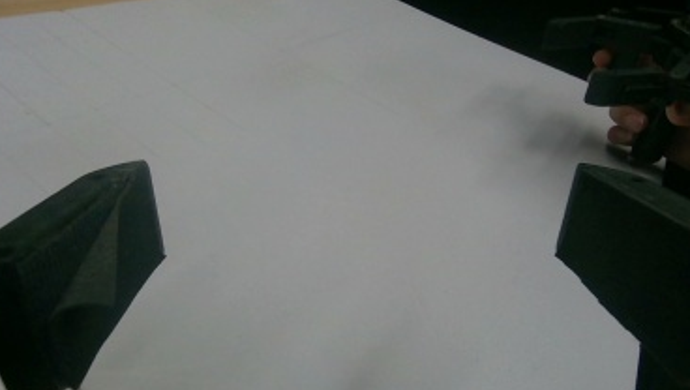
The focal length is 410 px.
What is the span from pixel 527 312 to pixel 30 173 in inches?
11.04

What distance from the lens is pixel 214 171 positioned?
0.249m

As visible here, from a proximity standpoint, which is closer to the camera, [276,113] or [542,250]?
[542,250]

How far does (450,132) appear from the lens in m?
0.348

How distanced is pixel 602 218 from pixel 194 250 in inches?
7.01

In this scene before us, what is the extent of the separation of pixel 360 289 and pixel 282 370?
58 millimetres

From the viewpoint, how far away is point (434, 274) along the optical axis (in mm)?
227

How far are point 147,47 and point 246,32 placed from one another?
101 mm

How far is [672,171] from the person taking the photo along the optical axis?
35.1cm

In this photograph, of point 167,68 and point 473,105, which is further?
point 473,105

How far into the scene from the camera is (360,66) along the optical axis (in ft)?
1.330

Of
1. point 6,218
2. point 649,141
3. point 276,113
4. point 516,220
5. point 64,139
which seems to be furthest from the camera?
point 649,141

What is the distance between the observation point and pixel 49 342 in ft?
0.186

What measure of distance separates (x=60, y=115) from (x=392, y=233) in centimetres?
22.2

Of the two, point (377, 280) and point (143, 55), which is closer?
point (377, 280)

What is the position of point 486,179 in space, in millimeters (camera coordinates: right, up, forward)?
(107, 12, 308)

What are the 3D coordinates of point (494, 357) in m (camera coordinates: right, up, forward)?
(0.073, -0.079, 0.197)

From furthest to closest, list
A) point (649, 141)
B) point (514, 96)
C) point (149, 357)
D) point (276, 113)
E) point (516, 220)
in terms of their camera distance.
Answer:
point (514, 96), point (649, 141), point (276, 113), point (516, 220), point (149, 357)

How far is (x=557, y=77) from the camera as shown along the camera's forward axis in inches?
19.84

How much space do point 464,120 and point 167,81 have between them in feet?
0.822

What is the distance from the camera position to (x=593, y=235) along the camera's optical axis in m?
0.082

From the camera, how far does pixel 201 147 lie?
264 millimetres

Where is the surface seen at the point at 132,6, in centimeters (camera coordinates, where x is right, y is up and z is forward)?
(-20.7, 18.3, 39.4)
